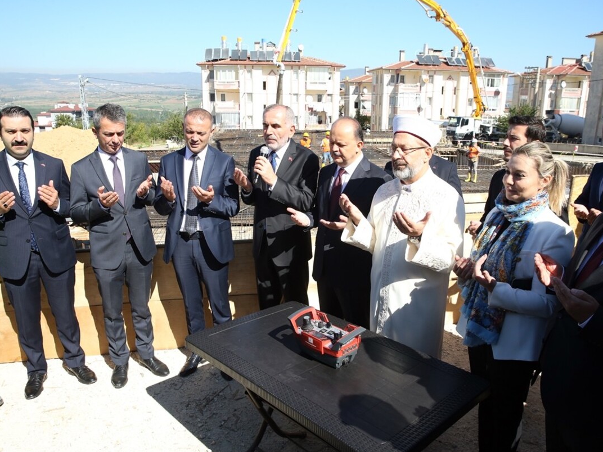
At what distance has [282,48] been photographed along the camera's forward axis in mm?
28968

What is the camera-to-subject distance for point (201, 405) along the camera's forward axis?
3.14 metres

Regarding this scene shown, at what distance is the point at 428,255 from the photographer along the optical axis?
92.7 inches

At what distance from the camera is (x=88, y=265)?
363cm

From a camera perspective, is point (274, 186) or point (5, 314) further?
point (5, 314)

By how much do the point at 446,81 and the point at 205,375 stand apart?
1998 inches

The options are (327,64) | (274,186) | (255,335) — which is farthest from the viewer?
(327,64)

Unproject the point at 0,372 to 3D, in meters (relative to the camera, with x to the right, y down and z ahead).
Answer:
(-2.36, 1.15, 3.58)

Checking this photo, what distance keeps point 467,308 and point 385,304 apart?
522mm

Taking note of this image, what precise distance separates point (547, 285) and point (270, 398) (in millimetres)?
1209

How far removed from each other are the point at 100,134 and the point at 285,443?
94.0 inches

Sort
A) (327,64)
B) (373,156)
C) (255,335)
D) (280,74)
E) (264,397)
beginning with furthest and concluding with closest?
(327,64) → (280,74) → (373,156) → (255,335) → (264,397)

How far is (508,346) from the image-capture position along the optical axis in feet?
6.82

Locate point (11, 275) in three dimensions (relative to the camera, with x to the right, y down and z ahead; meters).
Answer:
(-1.96, 0.34, 3.09)

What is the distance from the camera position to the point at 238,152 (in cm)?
1369

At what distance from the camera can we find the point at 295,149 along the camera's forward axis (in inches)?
133

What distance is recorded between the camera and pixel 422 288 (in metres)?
2.57

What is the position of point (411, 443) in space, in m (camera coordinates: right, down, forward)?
(0.38, 0.75, 1.54)

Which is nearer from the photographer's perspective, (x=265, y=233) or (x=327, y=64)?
(x=265, y=233)

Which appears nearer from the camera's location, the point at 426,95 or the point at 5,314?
the point at 5,314

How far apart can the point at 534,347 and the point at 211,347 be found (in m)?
1.55

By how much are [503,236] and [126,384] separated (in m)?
2.84

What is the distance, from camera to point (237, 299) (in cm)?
392
